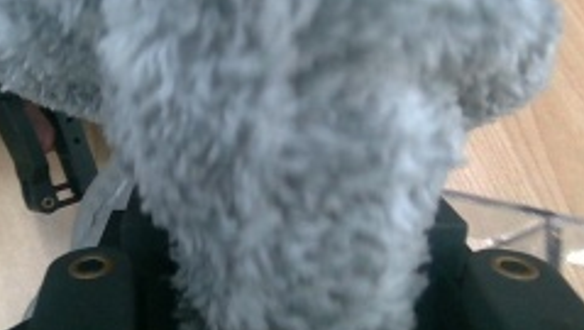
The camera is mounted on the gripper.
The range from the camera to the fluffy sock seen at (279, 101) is 6.4 cm.
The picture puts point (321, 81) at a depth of 6.4 cm.
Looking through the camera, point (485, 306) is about 7.0 cm away.
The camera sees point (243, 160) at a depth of 6.6 cm.
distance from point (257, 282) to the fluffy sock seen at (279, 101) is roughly 2.4 cm
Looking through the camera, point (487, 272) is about 7.6 cm away.
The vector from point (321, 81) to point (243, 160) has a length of 1.4 cm.
